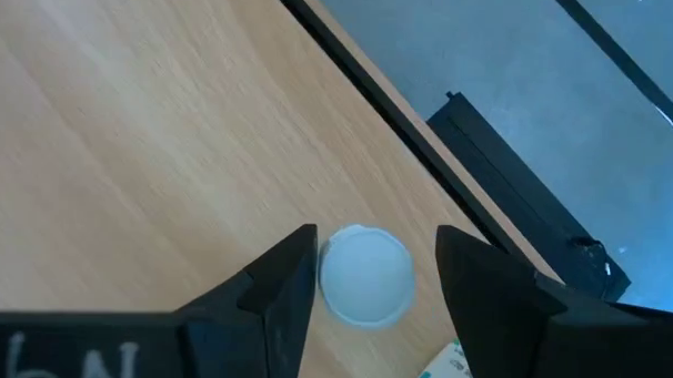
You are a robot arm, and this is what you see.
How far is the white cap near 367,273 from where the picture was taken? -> 3.8 in
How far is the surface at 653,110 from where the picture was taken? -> 48.3 in
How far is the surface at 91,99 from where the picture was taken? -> 6.1 in
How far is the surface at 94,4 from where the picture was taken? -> 6.3 in
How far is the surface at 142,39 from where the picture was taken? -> 6.3 in
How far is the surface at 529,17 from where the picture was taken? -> 47.9 in
